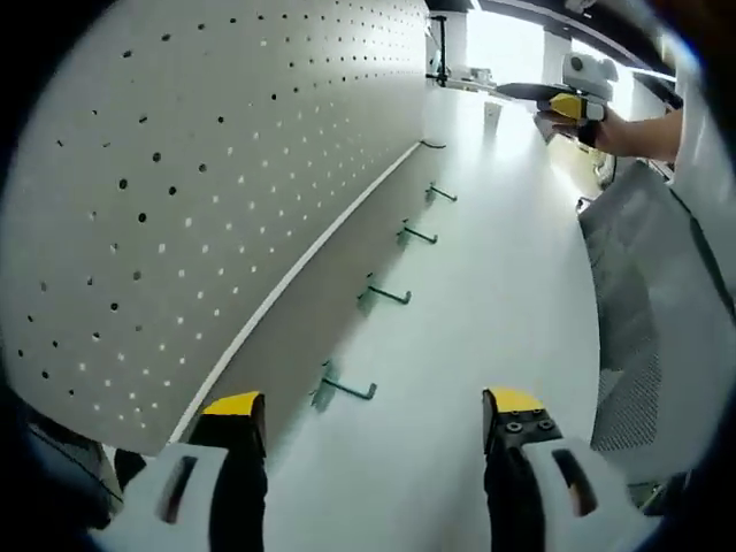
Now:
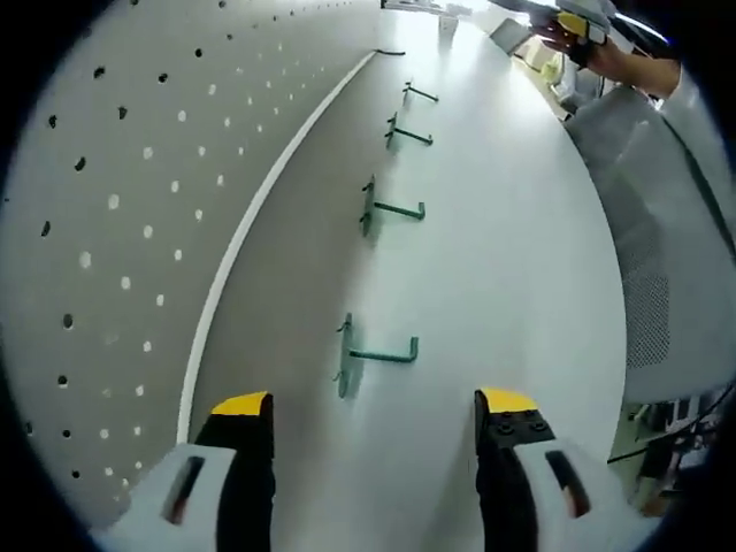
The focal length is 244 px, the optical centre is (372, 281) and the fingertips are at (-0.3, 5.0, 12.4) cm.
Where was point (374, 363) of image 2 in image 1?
[341, 393]
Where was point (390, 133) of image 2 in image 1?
[401, 232]
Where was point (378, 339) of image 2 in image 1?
[348, 379]
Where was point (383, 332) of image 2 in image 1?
[354, 375]
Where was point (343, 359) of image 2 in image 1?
[321, 383]
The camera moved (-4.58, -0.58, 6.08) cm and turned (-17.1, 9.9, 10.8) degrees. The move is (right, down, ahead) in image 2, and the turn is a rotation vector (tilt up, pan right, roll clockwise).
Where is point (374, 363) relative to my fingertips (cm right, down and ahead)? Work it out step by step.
Match in image 1: (341, 393)
Lens distortion: small
With the camera's turn undone = (341, 393) rotated by (17.1, -9.9, -10.8) degrees = (315, 323)
Parallax in x = 315 - 374 = -59 px
Pixels from centre = 315 - 372 = -57 px
Depth = (focal length * move right - pixels from centre * move ahead) / parallax = (244 * (-4.58) - (-57) * 6.08) / (-59) = (-1117.52 - (-346.56)) / (-59) = -770.96 / (-59) = 13.1 cm
Right of the camera ~ 0.1 cm
Down from the camera ~ 4.6 cm
Offset = (right, down, depth) - fingertips = (0.1, 4.6, 13.1) - (-0.3, 5.0, 12.4) = (0.4, -0.4, 0.7) cm
Between the fingers? maybe
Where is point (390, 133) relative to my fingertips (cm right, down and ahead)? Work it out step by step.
Match in image 1: (401, 232)
Lens distortion: significant, but it mostly cancels in the depth
With the camera's turn undone = (401, 232) rotated by (17.1, -9.9, -10.8) degrees = (341, 148)
Parallax in x = 341 - 390 = -49 px
Pixels from centre = 341 - 372 = -31 px
Depth = (focal length * move right - pixels from centre * move ahead) / parallax = (244 * (-4.58) - (-31) * 6.08) / (-49) = (-1117.52 - (-188.48)) / (-49) = -929.04 / (-49) = 19.0 cm
Right of the camera ~ 1.6 cm
Down from the camera ~ -13.2 cm
Offset = (right, down, depth) - fingertips = (1.6, -13.2, 19.0) - (-0.3, 5.0, 12.4) = (1.9, -18.2, 6.6) cm
Between the fingers? no
